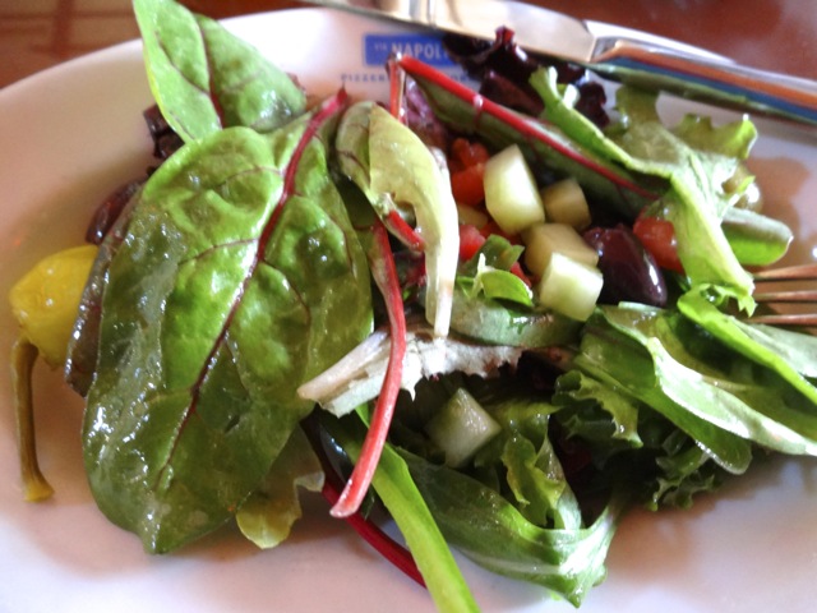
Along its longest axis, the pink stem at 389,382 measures 5.4 cm.
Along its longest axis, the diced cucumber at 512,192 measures 1.8 cm.
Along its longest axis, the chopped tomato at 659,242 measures 1.5 cm.
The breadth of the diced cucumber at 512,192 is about 1.2 cm.
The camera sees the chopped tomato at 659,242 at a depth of 24.6 cm.
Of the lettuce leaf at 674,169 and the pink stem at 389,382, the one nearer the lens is the pink stem.
